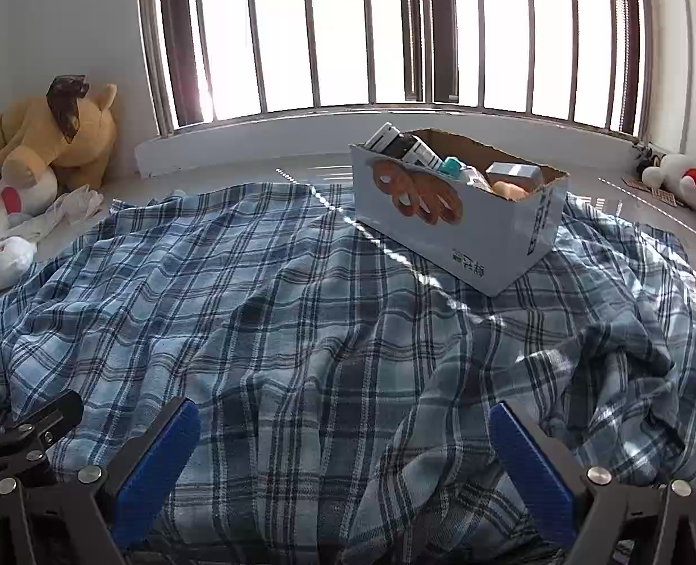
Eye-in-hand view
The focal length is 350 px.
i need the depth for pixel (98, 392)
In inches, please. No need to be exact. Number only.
8
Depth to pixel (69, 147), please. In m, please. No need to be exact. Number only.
0.56
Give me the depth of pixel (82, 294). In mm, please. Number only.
325
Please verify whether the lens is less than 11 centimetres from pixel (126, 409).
Nope
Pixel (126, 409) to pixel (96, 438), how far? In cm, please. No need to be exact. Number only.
3
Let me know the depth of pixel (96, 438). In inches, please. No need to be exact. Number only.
7
